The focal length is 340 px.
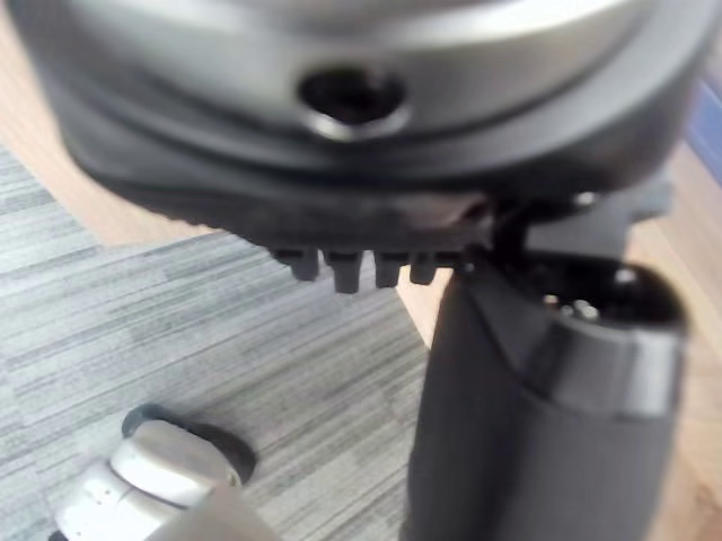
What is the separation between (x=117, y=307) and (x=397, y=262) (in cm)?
56.7

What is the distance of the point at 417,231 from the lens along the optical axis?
62 mm

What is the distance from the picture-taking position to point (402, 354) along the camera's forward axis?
0.60 metres

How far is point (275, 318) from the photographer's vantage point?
561 mm

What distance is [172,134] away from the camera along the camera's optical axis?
0.05 metres

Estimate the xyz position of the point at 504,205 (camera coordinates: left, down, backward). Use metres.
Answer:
(-0.021, -0.014, -0.055)

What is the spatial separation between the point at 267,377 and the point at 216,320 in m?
0.12

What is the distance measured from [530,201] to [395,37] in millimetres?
31

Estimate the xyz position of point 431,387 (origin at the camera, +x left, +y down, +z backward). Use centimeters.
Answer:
(-1.1, 1.8, -6.4)

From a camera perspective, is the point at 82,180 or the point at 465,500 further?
the point at 82,180

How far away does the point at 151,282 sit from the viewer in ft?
1.74

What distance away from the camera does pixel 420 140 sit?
1.88 inches

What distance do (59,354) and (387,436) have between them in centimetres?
49.3

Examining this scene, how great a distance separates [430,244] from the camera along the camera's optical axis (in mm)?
67

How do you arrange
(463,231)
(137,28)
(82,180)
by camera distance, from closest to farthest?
(137,28) < (463,231) < (82,180)

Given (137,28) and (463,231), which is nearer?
(137,28)

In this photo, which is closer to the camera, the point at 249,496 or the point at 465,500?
the point at 465,500

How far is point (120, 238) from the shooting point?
502 mm

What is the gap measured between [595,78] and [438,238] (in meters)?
0.03

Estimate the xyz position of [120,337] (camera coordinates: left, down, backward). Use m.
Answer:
(0.375, 0.066, -0.495)

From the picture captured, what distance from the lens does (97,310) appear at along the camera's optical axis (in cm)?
49.8

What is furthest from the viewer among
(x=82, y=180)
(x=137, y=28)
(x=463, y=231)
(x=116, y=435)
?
(x=116, y=435)
